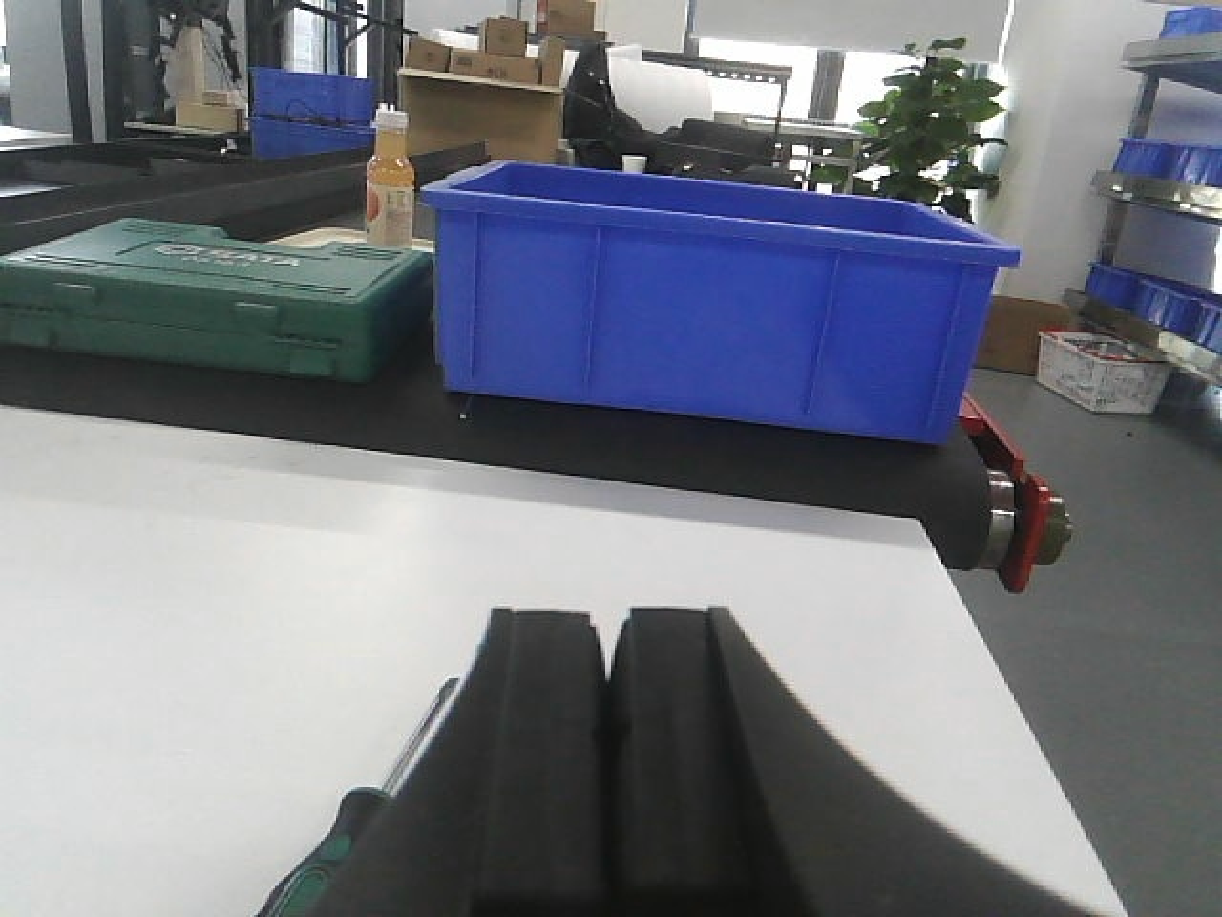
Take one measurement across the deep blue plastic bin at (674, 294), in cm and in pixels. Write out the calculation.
True size: about 45.2 cm
Edges: (436, 269), (984, 328)
Size in the image = sqrt((984 - 436)^2 + (328 - 269)^2) = 551 px
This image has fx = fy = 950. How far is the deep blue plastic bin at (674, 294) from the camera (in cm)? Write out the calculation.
Distance = focal length * true size / size in the image = 950 * 45.2 / 551 = 77.9 cm
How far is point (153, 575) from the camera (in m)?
0.577
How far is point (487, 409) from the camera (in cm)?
81.4
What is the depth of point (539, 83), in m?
2.751
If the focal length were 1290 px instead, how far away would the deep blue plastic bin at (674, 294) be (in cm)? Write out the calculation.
Distance = focal length * true size / size in the image = 1290 * 45.2 / 551 = 105.8 cm
